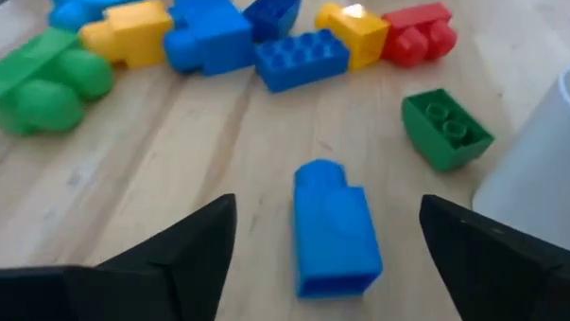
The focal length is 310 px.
If the image is turned a quarter turn counterclockwise, does the green brick near (445, 126) end up higher or lower than the blue brick near (335, 231)?
Answer: higher
In a camera frame with z pointing forward, is the z-offset from the blue brick near (335, 231) to the green brick near (445, 126) positive or negative?
Answer: positive
Which side edge, right or left, would the green brick near (445, 126) leave the frame through if it took the longest horizontal path out?
Answer: left
Would the white tray near (556, 172) be cut away before the middle if you cropped the photo bit by bit from its right side?
Answer: yes
Would `dist(the blue brick near (335, 231)) < dist(the green brick near (445, 126))` evaluate to true, with dist measured from the camera?
Answer: yes
Would you need to add to the white tray near (556, 172)'s x-coordinate to reach the centre's x?
Answer: no
